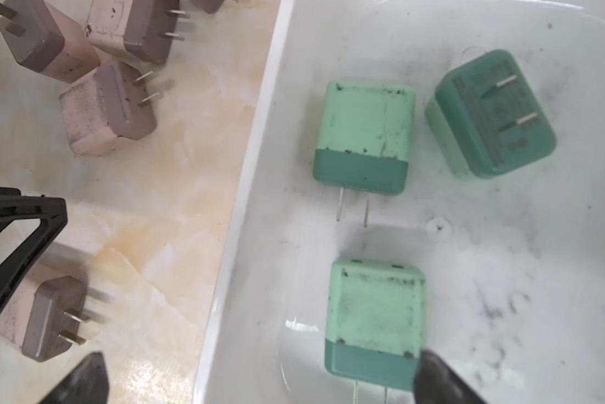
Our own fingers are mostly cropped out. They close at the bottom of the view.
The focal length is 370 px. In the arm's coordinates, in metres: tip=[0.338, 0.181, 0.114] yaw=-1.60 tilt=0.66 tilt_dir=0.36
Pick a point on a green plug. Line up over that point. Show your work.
Green plug: pixel (486, 117)
Spot straight below the gripper: (320, 308)
Error right in the picture ≈ 0.070 m
Error up in the picture ≈ 0.078 m
Picture right, in the arm's axes = (cos(yaw), sin(yaw)) = (cos(-1.60), sin(-1.60)) = (-0.029, -1.000)
Picture up, in the arm's axes = (-sin(yaw), cos(yaw)) = (1.000, -0.029)
Move = error right · picture right + error up · picture up = 0.070 · (-0.029, -1.000) + 0.078 · (1.000, -0.029) = (0.076, -0.072) m
Goal = tip + move = (0.338, 0.181) + (0.076, -0.072) = (0.414, 0.109) m
Length of the move = √(0.076² + (-0.072)²) = 0.105 m
Lined up already (within 0.02 m)? 0.105 ≥ 0.02, so no
